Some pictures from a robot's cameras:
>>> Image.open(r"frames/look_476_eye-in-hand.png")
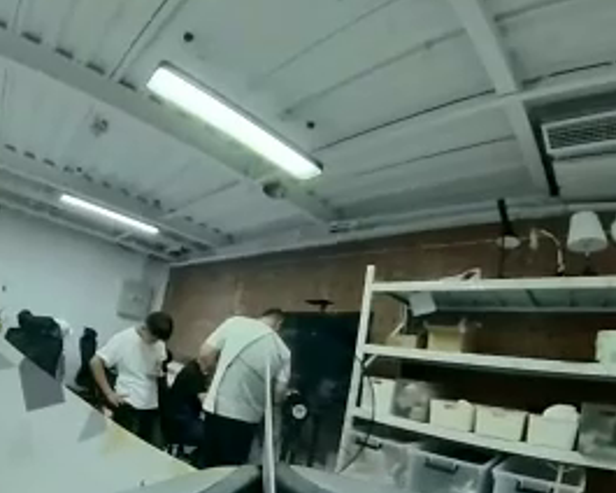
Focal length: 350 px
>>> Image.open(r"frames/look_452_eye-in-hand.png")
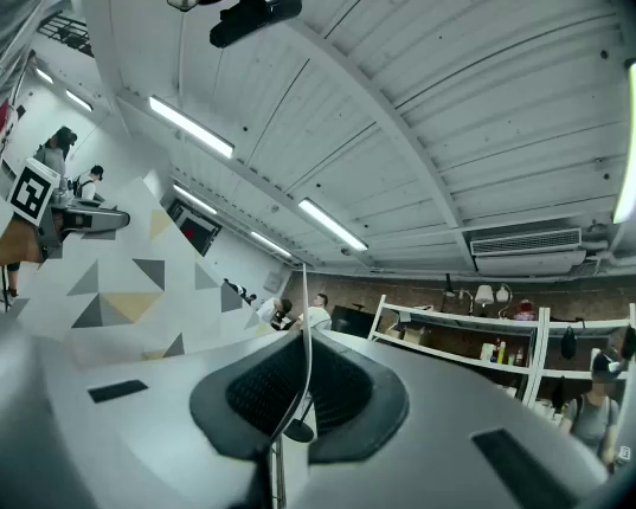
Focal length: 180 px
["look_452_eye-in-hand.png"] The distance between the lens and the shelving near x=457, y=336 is 1.93 m.
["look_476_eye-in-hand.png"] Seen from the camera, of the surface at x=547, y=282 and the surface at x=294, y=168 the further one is the surface at x=294, y=168.
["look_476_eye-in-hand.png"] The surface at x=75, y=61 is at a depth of 1.85 m.
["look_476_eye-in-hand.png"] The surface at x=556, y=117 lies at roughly 1.71 m from the camera.
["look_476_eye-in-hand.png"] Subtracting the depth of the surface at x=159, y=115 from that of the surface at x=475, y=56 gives -0.62 m.
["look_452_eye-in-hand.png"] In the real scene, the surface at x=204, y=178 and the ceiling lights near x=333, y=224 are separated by 2.96 m, point to point.
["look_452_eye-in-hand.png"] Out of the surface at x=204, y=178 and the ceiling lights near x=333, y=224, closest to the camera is the ceiling lights near x=333, y=224.
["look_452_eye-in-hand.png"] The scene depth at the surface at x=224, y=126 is 1.66 m.
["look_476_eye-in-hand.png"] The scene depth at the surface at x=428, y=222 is 2.84 m.
